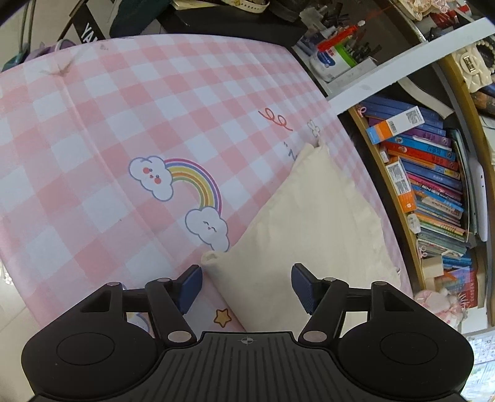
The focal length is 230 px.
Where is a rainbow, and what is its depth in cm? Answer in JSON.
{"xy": [182, 169], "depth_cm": 18.4}
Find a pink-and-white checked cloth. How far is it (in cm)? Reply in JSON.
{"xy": [143, 152], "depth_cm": 16.4}
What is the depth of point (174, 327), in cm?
6.6
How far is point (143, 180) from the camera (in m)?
0.159
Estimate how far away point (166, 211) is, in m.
0.165
